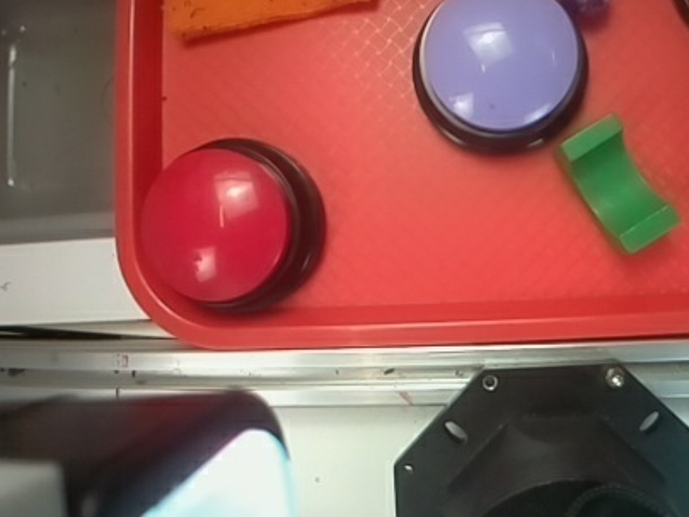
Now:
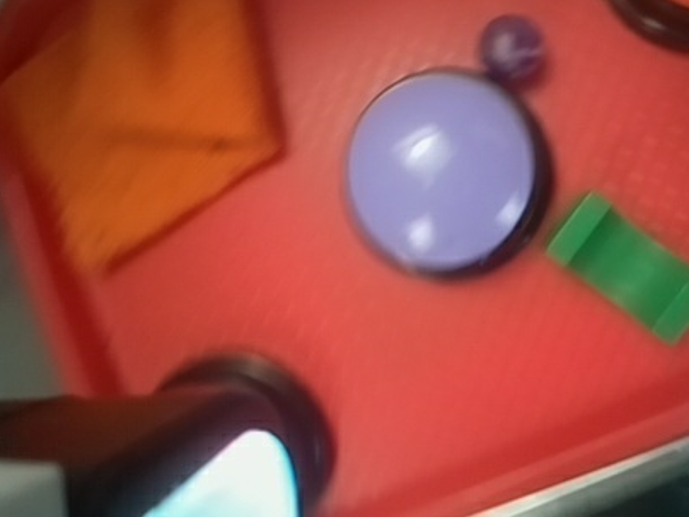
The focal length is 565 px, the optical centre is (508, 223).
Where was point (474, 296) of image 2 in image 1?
[484, 172]
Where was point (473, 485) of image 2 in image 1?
[427, 321]
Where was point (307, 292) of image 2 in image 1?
[350, 120]
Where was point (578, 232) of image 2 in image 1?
[589, 141]
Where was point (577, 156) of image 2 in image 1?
[604, 94]
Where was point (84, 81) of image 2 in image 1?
out of view
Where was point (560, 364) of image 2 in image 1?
[531, 251]
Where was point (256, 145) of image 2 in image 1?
out of view
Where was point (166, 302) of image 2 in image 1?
[227, 86]
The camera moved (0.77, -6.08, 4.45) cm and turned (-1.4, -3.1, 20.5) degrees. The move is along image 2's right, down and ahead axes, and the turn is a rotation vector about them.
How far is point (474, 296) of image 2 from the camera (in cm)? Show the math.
In image 1: (484, 172)
Lens distortion: small
Without the rotation = (484, 172) rotated by (1.4, 3.1, -20.5) degrees = (495, 165)
Disparity in y = 165 - 296 = -131 px
Pixels from centre = 165 - 223 = -58 px
Depth = (focal length × move down - pixels from centre × move ahead) / disparity = (565 × (-6.08) - (-58) × 4.45) / (-131) = (-3435.2 - (-258.1)) / (-131) = -3177.1 / (-131) = 24.3 cm
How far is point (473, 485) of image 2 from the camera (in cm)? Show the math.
In image 1: (427, 321)
Lens distortion: small
Without the rotation = (427, 321) rotated by (1.4, 3.1, -20.5) degrees = (494, 323)
Disparity in y = 323 - 485 = -162 px
Pixels from centre = 323 - 223 = 100 px
Depth = (focal length × move down - pixels from centre × move ahead) / disparity = (565 × (-6.08) - 100 × 4.45) / (-162) = (-3435.2 - 445) / (-162) = -3880.2 / (-162) = 24.0 cm
